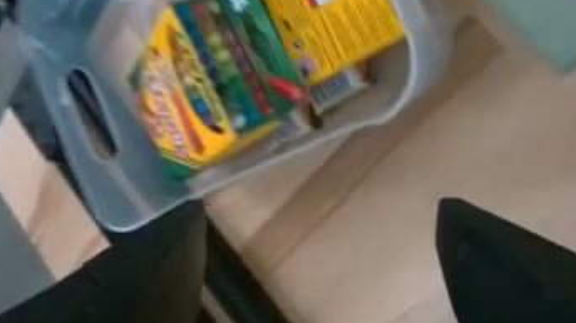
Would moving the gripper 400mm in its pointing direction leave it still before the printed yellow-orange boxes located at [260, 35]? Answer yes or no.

No

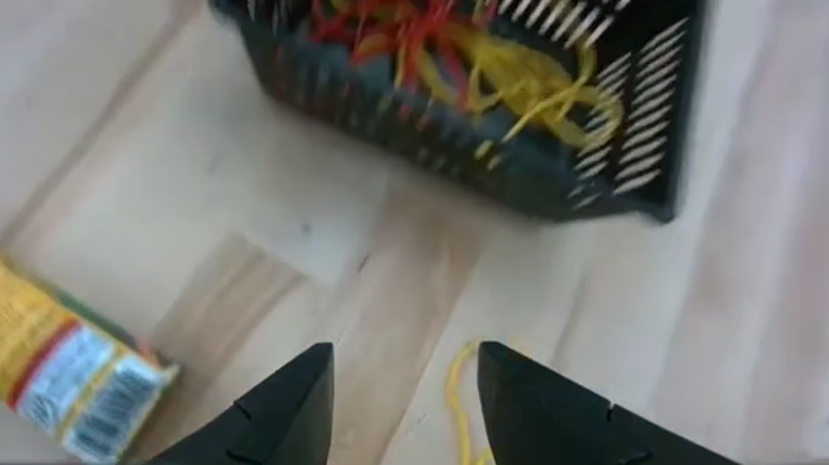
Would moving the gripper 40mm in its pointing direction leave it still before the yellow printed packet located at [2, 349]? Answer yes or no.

No

